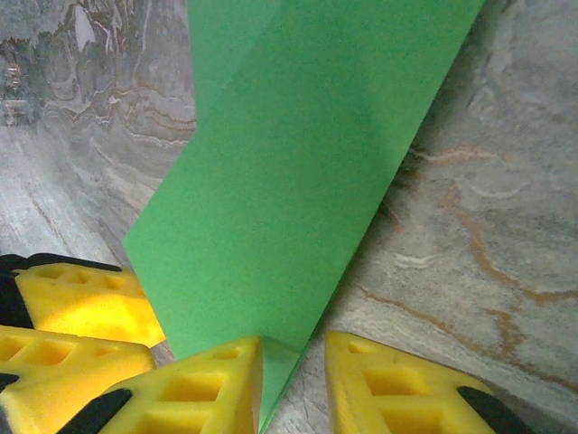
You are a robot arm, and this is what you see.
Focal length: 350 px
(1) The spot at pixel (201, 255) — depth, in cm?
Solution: ~9 centimeters
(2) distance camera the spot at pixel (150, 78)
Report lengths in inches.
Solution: ~5 inches
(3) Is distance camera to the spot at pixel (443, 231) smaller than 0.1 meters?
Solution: yes
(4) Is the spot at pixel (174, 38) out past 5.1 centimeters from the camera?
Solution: yes
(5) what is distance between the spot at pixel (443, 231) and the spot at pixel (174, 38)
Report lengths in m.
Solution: ~0.10 meters
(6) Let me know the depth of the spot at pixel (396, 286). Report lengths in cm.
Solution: ~8 centimeters
